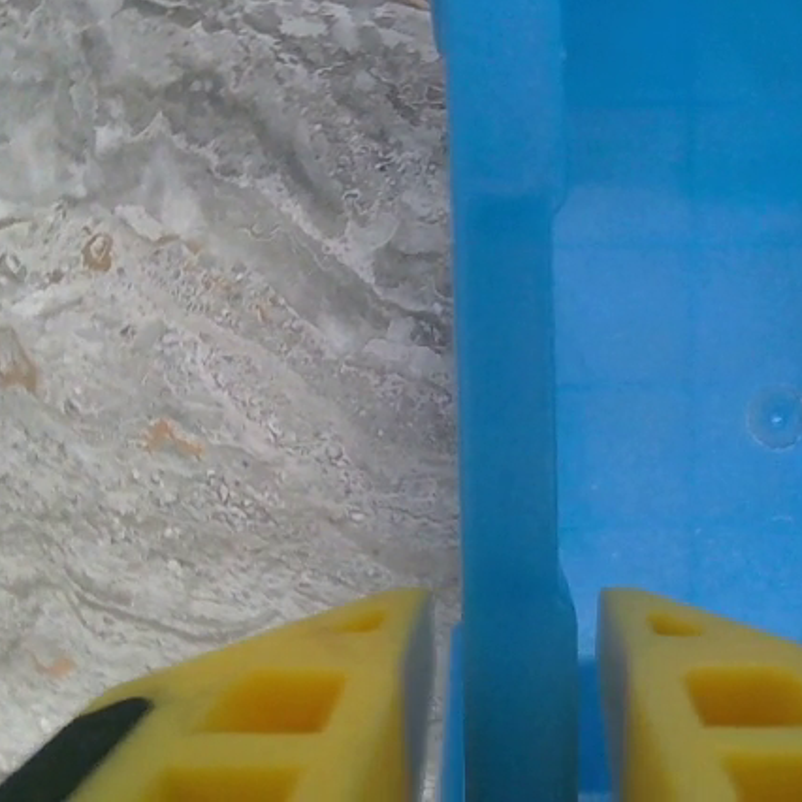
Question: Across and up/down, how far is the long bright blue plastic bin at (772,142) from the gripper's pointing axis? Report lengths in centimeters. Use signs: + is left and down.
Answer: [-6.2, -4.1]

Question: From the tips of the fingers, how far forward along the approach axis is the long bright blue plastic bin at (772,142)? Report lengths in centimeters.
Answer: 11.2

